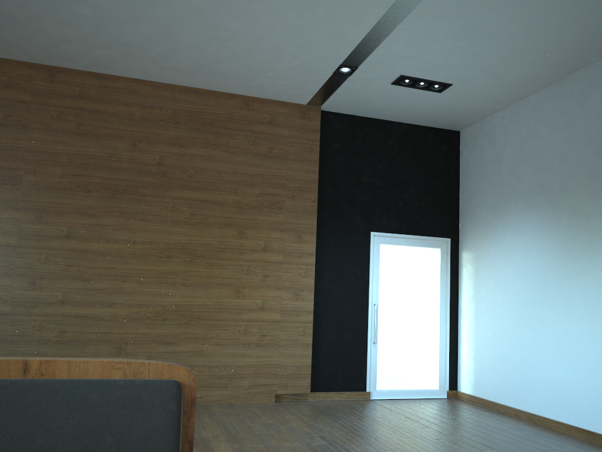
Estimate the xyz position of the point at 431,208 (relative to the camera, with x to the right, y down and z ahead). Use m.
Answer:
(1.79, -0.58, 7.17)

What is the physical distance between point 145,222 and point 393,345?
351 cm

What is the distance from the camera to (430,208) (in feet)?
23.5

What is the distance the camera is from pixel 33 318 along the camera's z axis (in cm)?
554

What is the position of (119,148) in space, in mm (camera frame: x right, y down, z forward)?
(-2069, -1157, 5943)

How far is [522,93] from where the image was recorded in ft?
19.8

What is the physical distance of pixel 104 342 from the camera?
5.72 m

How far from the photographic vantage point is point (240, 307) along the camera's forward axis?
20.3 ft

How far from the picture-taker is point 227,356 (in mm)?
6100

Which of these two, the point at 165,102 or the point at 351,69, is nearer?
the point at 351,69

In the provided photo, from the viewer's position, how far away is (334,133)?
22.5 feet

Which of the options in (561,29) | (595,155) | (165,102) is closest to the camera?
(561,29)

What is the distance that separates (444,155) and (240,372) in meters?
4.07

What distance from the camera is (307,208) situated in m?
6.54

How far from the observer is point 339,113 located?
6.89 m

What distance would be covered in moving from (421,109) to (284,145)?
1.81 metres

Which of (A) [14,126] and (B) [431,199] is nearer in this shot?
(A) [14,126]

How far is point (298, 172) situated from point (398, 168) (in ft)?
4.78

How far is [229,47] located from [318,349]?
365 cm

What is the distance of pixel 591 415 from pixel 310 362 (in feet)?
9.92

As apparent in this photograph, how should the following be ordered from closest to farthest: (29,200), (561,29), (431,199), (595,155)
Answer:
1. (561,29)
2. (595,155)
3. (29,200)
4. (431,199)

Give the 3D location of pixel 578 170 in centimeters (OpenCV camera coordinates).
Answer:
(283, -81, 532)

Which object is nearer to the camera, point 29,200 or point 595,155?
point 595,155
